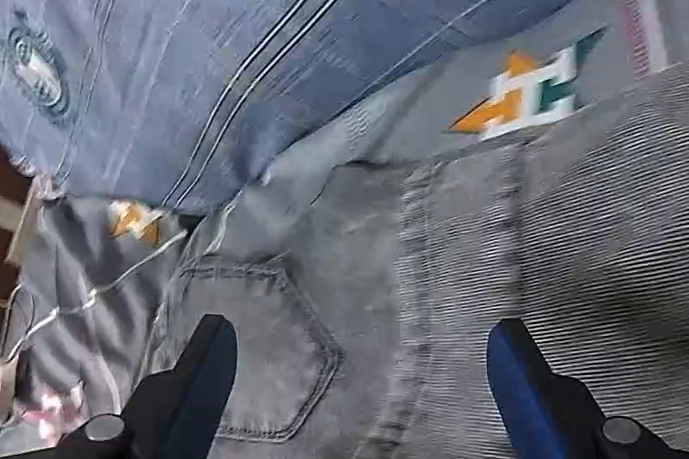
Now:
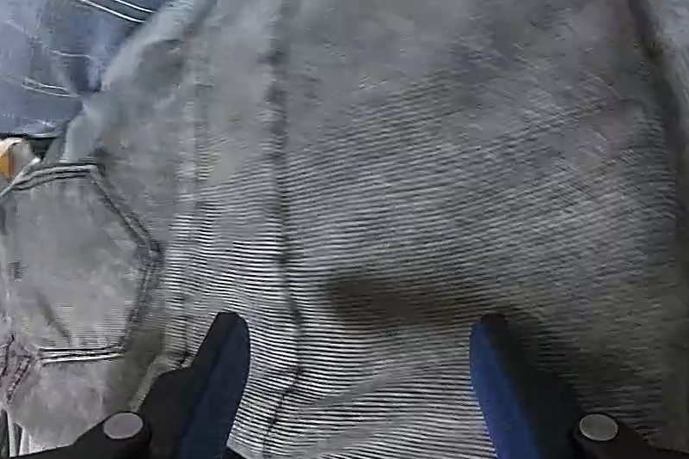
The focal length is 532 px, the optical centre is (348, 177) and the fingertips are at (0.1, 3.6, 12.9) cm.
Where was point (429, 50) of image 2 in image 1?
[642, 229]
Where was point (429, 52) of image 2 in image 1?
[642, 230]
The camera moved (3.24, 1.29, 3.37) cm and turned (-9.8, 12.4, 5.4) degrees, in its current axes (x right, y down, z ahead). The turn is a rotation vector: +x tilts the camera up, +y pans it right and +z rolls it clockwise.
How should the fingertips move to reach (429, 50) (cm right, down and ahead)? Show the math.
In image 1: (642, 229)
Lens distortion: too large to triangulate
Depth by eye ≈ 14.6 cm
Right of the camera = (x - centre x) * depth / focal length = (429 - 348) * 14.6 / 532 = 2.2 cm
Down from the camera = (y - centre y) * depth / focal length = (50 - 177) * 14.6 / 532 = -3.5 cm
From the fingertips = (right, down, depth) - fingertips = (2.2, -3.5, 14.6) - (0.1, 3.6, 12.9) = (2.1, -7.1, 1.7) cm
Is that point where the fingertips would close? no
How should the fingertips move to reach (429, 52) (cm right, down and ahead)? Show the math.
In image 1: (642, 230)
Lens distortion: too large to triangulate
Depth by eye ≈ 14.6 cm
Right of the camera = (x - centre x) * depth / focal length = (429 - 348) * 14.6 / 532 = 2.2 cm
Down from the camera = (y - centre y) * depth / focal length = (52 - 177) * 14.6 / 532 = -3.4 cm
From the fingertips = (right, down, depth) - fingertips = (2.2, -3.4, 14.6) - (0.1, 3.6, 12.9) = (2.1, -7.0, 1.7) cm
Is that point where the fingertips would close? no
